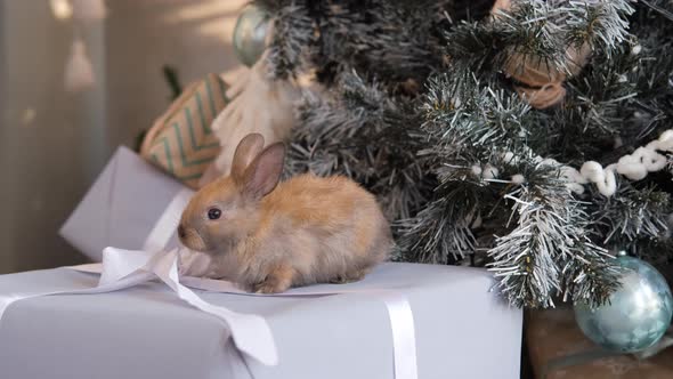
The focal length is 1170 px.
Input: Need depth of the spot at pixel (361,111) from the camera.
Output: 125 centimeters
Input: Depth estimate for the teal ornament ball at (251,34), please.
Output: 137 centimeters
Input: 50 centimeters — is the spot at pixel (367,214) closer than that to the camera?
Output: Nope
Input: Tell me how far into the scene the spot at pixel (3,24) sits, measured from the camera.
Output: 166 centimeters
